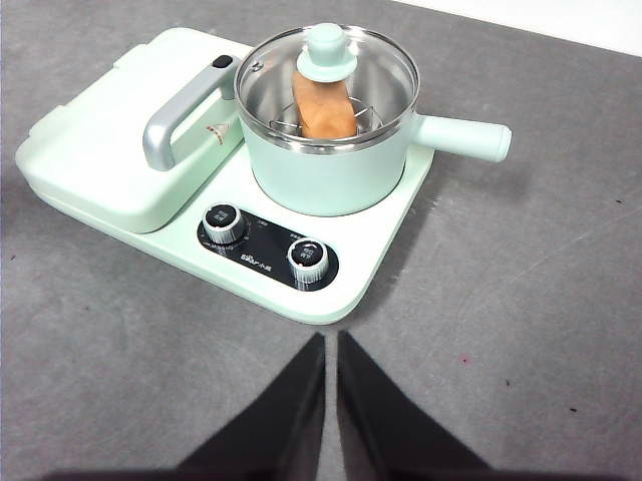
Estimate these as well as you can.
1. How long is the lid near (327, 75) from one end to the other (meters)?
~0.153 m
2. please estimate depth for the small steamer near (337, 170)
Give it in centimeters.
~36.2 cm
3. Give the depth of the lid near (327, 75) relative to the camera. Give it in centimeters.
~36.2 cm
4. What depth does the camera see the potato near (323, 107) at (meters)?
~0.381 m
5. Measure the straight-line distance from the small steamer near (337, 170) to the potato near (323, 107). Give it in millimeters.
~60 mm
